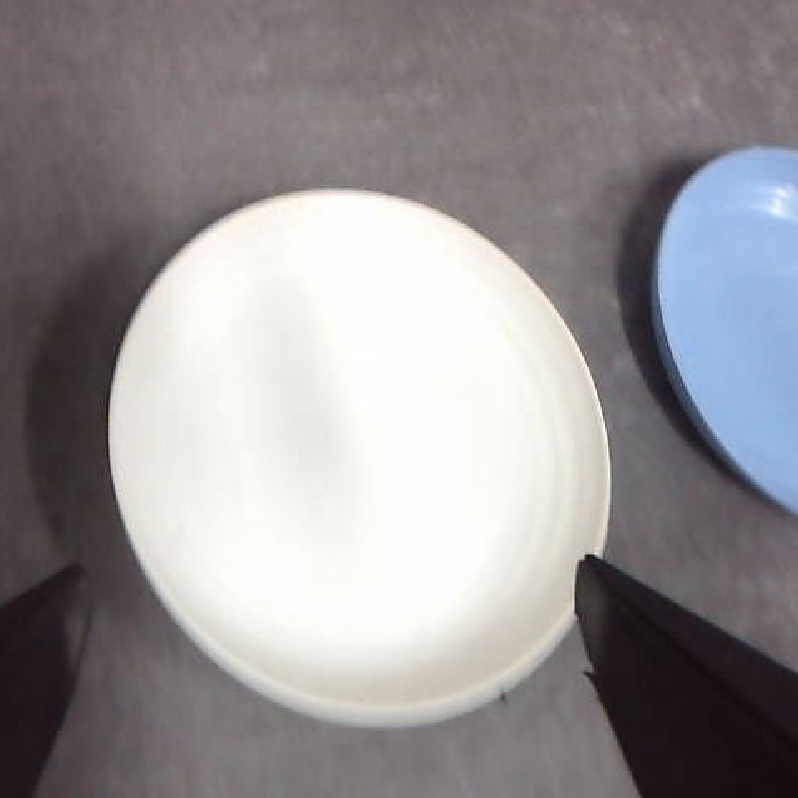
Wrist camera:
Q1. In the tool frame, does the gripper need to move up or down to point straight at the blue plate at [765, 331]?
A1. down

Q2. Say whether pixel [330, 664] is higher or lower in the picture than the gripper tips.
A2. lower

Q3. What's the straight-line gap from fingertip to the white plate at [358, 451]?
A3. 190 mm

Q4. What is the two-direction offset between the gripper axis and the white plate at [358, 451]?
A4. right by 8 mm, down by 58 mm

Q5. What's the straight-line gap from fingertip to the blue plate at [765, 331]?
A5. 356 mm

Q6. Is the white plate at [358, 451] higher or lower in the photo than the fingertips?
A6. higher

